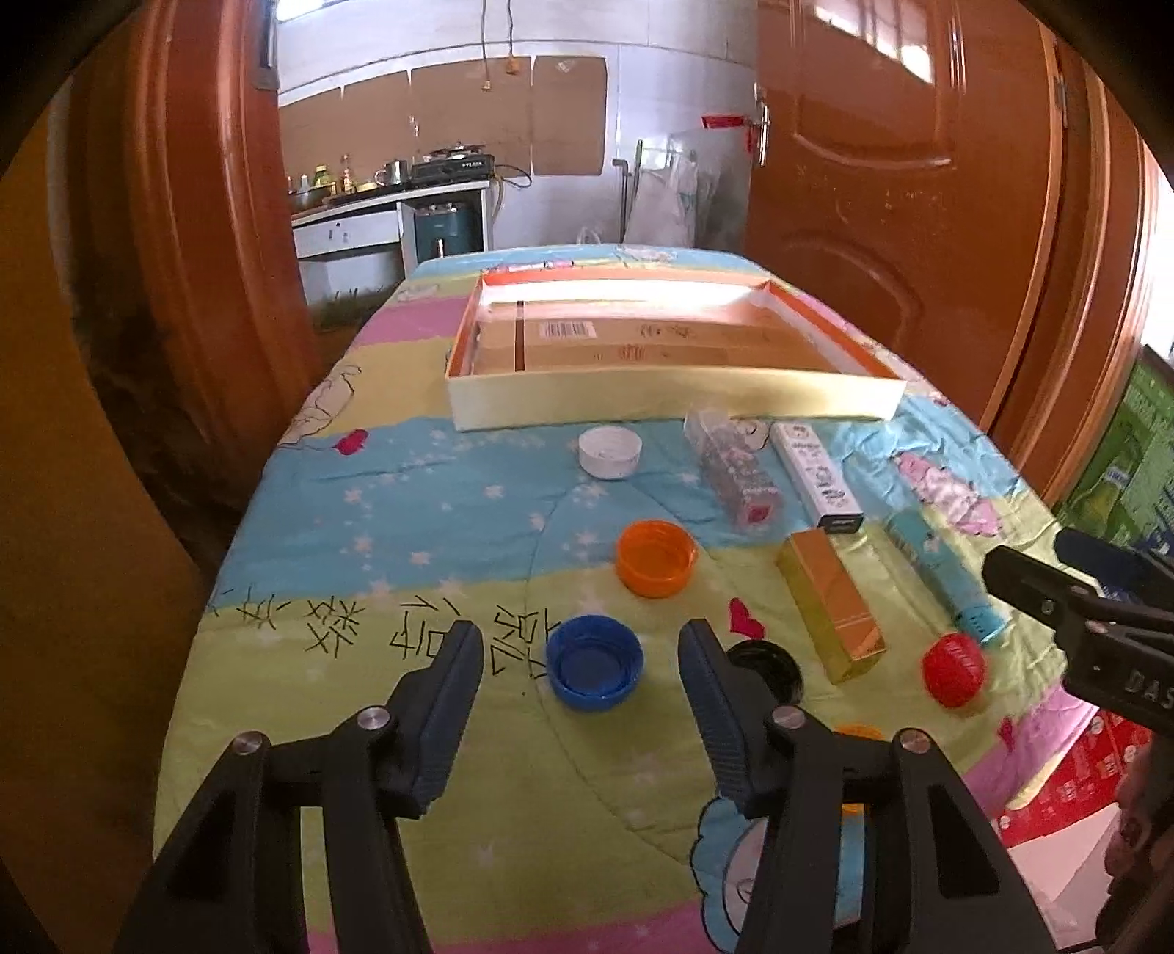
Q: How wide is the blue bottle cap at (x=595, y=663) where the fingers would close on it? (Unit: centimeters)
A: ~3.1cm
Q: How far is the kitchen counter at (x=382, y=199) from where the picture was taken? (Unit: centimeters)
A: ~123.3cm
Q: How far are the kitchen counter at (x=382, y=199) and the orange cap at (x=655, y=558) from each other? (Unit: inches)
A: ~69.0in
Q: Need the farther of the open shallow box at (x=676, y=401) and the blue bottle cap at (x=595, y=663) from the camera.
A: the open shallow box
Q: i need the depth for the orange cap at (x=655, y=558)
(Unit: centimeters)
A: ~17.2cm
